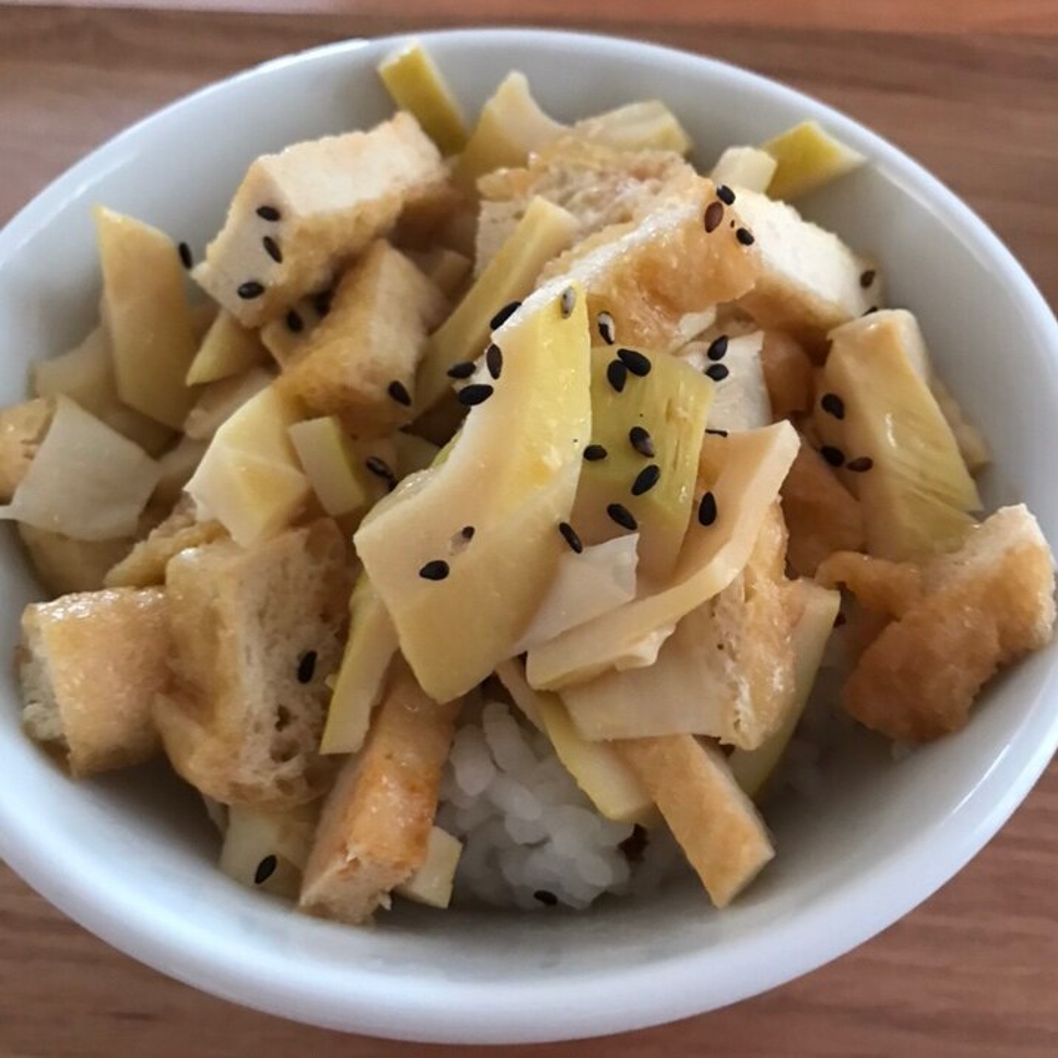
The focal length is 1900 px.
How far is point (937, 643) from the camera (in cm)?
19.7
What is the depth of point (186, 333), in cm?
23.5
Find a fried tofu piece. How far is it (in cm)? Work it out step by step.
Location: (256, 664)
Endpoints: (232, 803), (277, 537)
Span in pixels = sqrt((277 - 232)^2 + (803 - 537)^2) = 270 px
Actual span: about 2.9 cm
Distance from the camera = focal length * actual span / span in pixels = 1900 * 2.9 / 270 = 20.4 cm
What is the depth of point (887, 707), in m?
0.203
